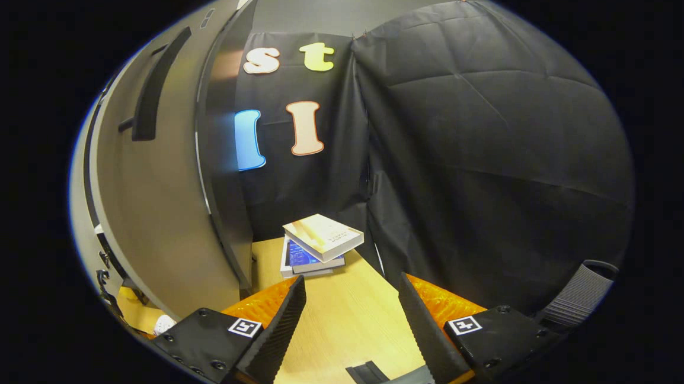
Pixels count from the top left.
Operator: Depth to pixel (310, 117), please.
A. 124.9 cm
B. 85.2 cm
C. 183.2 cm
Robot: B
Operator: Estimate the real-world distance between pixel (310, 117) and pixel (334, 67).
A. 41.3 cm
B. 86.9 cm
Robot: A
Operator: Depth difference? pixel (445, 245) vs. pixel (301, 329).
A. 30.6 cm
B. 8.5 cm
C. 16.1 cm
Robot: A
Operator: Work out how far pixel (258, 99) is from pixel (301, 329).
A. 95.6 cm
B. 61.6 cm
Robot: A
